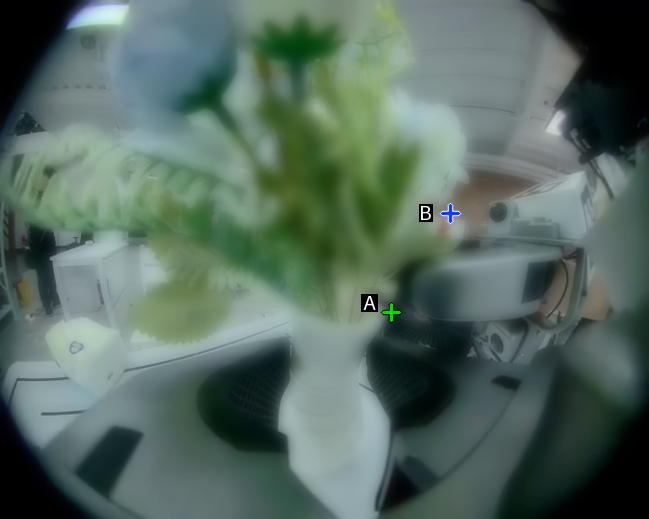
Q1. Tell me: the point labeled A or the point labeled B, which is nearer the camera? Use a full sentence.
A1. Of the two, the point labeled A and the point labeled B, the one nearest the camera is the point labeled A.

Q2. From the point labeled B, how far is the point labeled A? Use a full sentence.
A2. Between the point labeled B and the point labeled A, the distance is 215.1 cm.

